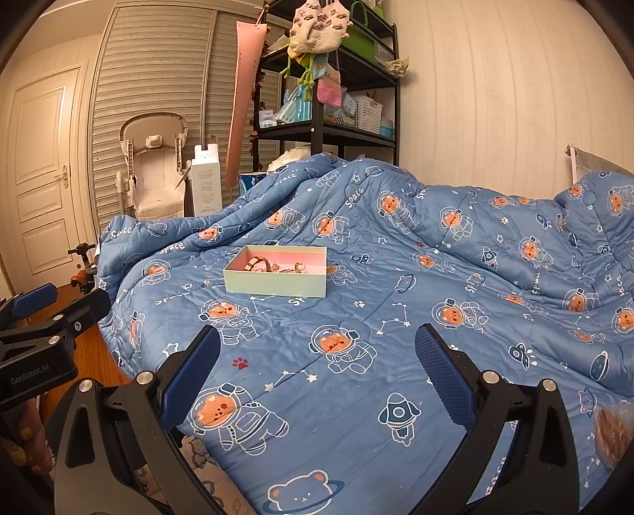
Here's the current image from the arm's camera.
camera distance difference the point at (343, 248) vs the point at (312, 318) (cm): 27.2
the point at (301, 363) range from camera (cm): 29.8
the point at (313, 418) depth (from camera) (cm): 21.5
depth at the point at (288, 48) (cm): 79.3
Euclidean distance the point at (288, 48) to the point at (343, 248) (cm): 93.8
